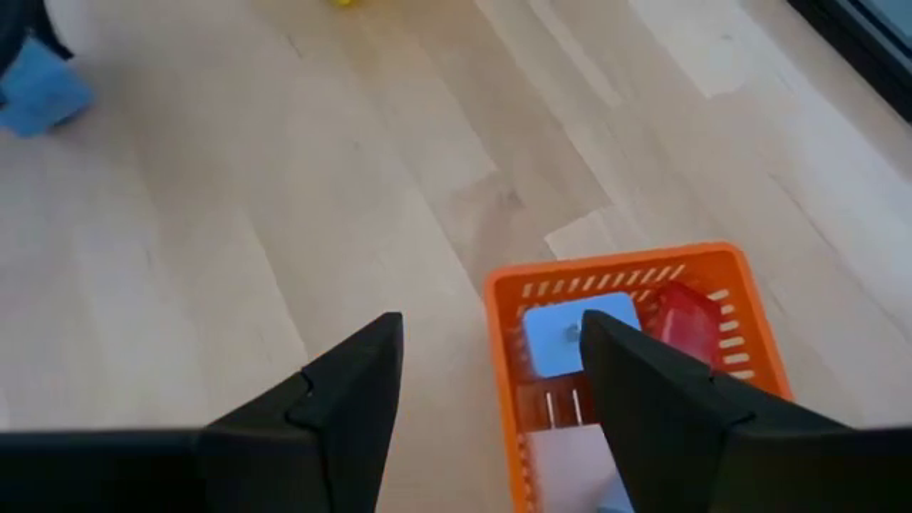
If things can only be pushed rightward in the camera's view, which of the light-blue block near <549, 321> or the blue block near <46, 93> should be pushed to widen the gap between them?
Answer: the light-blue block
To make the light-blue block near <549, 321> bump the blue block near <46, 93> by a sideways shove, should the shove go leftward or rightward, as the camera sees it?
Answer: leftward
